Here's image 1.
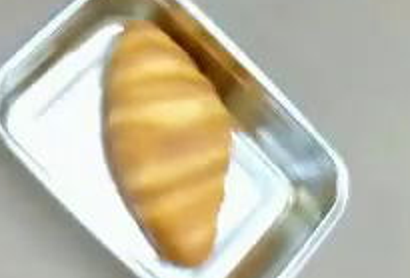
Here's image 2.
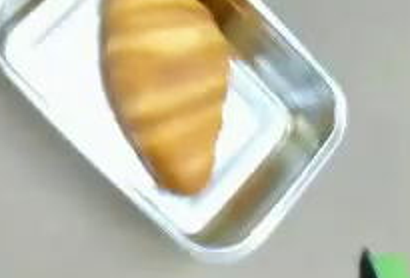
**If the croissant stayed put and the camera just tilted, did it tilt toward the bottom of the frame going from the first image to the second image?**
yes

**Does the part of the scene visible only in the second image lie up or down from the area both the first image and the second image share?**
down

